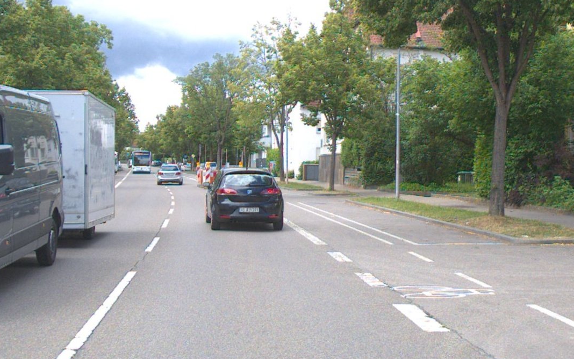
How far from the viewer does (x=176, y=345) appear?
25.3 ft

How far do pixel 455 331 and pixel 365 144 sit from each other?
44.5m

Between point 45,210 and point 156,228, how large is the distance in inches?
369

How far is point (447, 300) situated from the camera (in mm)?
10079

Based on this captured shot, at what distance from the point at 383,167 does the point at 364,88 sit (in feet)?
32.7

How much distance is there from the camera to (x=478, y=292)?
35.4 feet

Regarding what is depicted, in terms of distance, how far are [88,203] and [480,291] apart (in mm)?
8317

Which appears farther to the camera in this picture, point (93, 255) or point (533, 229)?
point (533, 229)

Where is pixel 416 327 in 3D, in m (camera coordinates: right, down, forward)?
(1.26, 1.36, 8.40)

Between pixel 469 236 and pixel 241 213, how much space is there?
5.05 metres

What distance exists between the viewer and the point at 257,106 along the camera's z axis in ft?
212

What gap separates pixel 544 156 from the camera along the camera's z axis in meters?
27.4

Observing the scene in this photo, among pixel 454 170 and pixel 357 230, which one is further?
pixel 454 170

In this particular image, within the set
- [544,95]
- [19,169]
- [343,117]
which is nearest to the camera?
[19,169]

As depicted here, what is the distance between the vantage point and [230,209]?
1981cm

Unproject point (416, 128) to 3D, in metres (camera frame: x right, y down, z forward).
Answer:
(5.66, -2.11, 37.68)

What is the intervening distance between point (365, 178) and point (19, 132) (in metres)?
42.1

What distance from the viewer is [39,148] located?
1220 cm

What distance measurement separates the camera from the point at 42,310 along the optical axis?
9.51 m

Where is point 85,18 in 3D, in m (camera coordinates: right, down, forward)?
(-17.98, -13.67, 77.84)

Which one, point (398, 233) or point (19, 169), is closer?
point (19, 169)

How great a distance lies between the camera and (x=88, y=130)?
16369 millimetres

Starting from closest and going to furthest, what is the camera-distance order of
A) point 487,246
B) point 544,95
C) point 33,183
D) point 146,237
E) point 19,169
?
point 19,169, point 33,183, point 487,246, point 146,237, point 544,95
